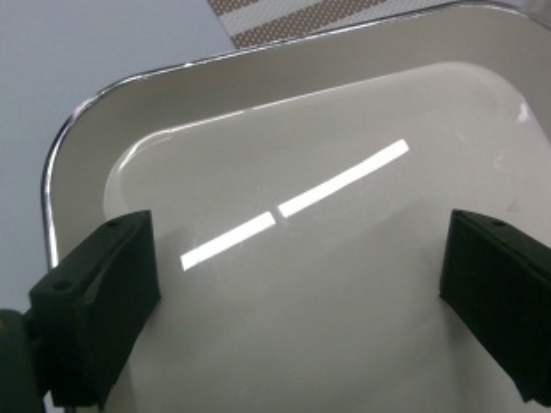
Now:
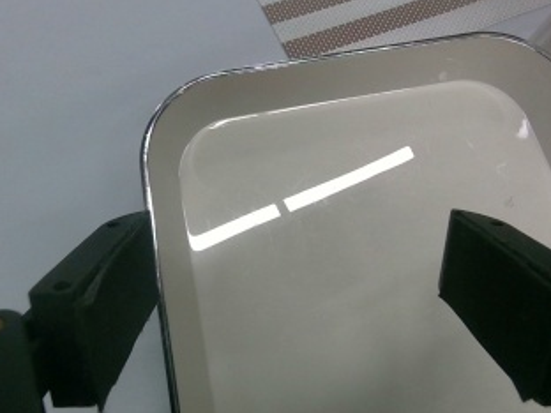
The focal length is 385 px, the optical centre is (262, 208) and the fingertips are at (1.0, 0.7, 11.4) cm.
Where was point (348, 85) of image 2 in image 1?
[311, 77]
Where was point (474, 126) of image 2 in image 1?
[463, 115]
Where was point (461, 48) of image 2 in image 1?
[440, 23]
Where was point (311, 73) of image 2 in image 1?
[259, 65]
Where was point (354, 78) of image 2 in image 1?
[315, 68]
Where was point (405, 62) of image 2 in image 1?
[374, 45]
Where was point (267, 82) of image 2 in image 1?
[205, 80]
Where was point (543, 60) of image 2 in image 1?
[539, 30]
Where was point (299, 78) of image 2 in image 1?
[245, 73]
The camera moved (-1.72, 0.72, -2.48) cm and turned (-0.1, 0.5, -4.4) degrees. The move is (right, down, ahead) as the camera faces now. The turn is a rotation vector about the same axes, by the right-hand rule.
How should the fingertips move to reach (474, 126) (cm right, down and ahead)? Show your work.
In image 1: (463, 115)
Lens distortion: small
Without the rotation = (463, 115) rotated by (0.1, -0.5, 4.4) degrees = (465, 130)
Shift in x = 465 - 474 = -9 px, too small to triangulate
Depth ~ 15.4 cm
Right of the camera = (x - centre x) * depth / focal length = (474 - 262) * 15.4 / 385 = 8.5 cm
Down from the camera = (y - centre y) * depth / focal length = (126 - 208) * 15.4 / 385 = -3.3 cm
From the fingertips = (right, down, depth) - fingertips = (8.5, -3.3, 15.4) - (1.0, 0.7, 11.4) = (7.5, -4.0, 4.0) cm
Would closing now pinch that exact spot? no
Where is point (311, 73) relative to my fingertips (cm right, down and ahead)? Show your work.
In image 1: (259, 65)
Lens distortion: small
Without the rotation = (259, 65) rotated by (0.1, -0.5, 4.4) degrees = (267, 64)
Shift in x = 267 - 311 = -44 px
Pixels from centre = 267 - 262 = 5 px
Depth = (focal length * move right - pixels from centre * move ahead) / shift = (385 * (-1.72) - 5 * (-2.48)) / (-44) = (-662.2 - (-12.4)) / (-44) = -649.8 / (-44) = 14.8 cm
Right of the camera = (x - centre x) * depth / focal length = (311 - 262) * 14.8 / 385 = 1.9 cm
Down from the camera = (y - centre y) * depth / focal length = (73 - 208) * 14.8 / 385 = -5.2 cm
From the fingertips = (right, down, depth) - fingertips = (1.9, -5.2, 14.8) - (1.0, 0.7, 11.4) = (0.9, -5.9, 3.4) cm
Would closing now pinch that exact spot? no
